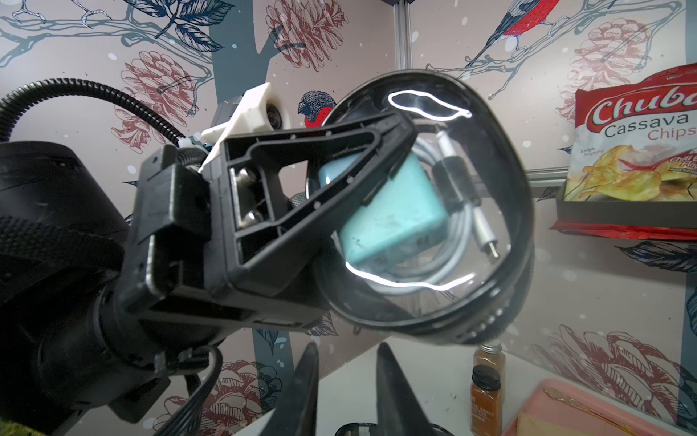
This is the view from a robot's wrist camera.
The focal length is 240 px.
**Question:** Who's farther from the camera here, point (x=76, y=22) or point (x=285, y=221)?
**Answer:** point (x=76, y=22)

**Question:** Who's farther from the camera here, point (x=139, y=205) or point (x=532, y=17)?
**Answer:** point (x=532, y=17)

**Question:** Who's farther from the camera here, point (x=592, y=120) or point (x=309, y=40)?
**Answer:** point (x=309, y=40)

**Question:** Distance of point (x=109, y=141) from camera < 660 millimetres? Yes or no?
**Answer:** yes

